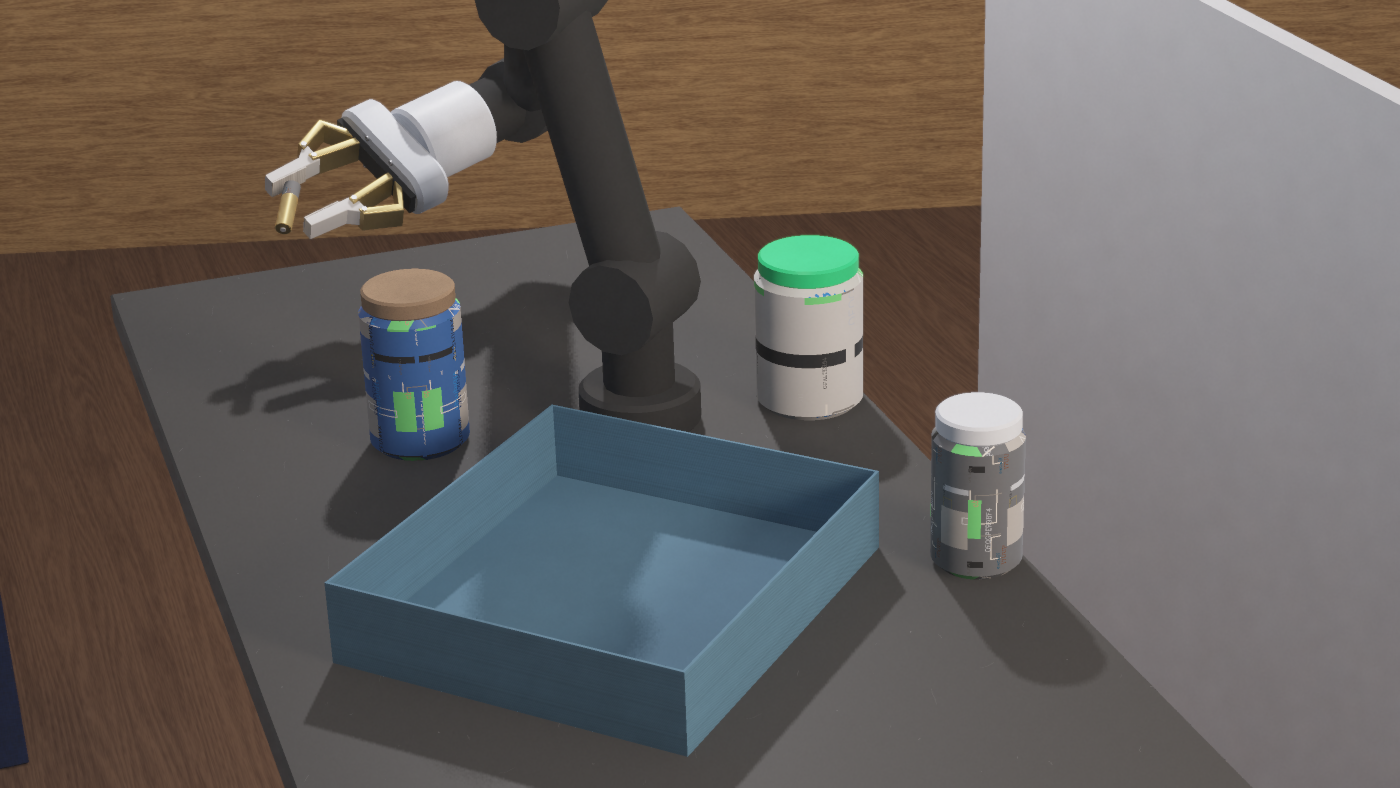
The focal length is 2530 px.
Looking at this photo, is the battery near (287, 207) or the bin near (607, 575) farther from where the picture was taken?
battery

I need to know which is nearer the camera, pixel (305, 103) or the jar near (809, 327).
jar near (809, 327)

Can you tell how far pixel (854, 384) is from the camera, in metres?
2.05

If you measured straight from the bin near (607, 575) to the jar near (809, 327) with a ruler, what would you get, in metres?
0.30

In this picture, how far from the camera is pixel (588, 705), in metres?
1.64

camera to pixel (730, 653) distance pls
Give it in metres.
1.65

What is the depth value of pixel (640, 549), in metres?
1.86

I'd like the distance from the camera to pixel (662, 727). Give it in metres.
1.62

